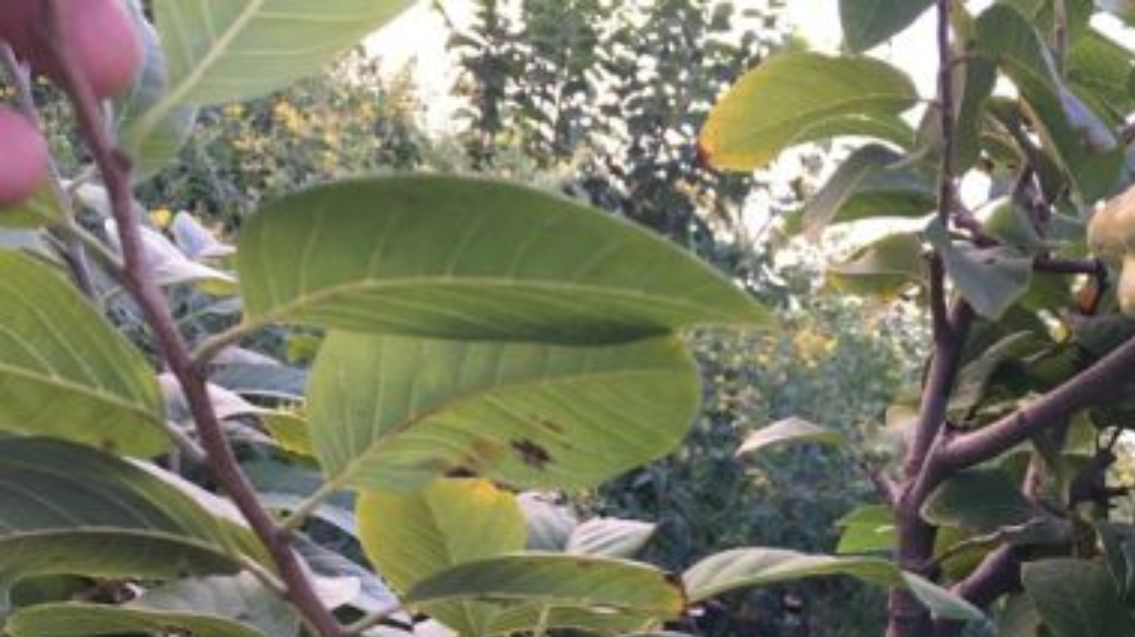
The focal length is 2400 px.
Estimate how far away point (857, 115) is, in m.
0.76
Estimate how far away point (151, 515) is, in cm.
61.2
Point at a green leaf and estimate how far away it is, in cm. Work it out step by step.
Position in the image: (472, 265)
Opposite edges: (244, 247), (761, 307)
Size in pixels = √((761 - 244)² + (307 - 247)²) = 520 px
True size ≈ 11.6 cm
Distance from the camera = focal length × true size / size in pixels = 2400 × 11.6 / 520 = 53.5 cm
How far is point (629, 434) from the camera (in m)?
0.61
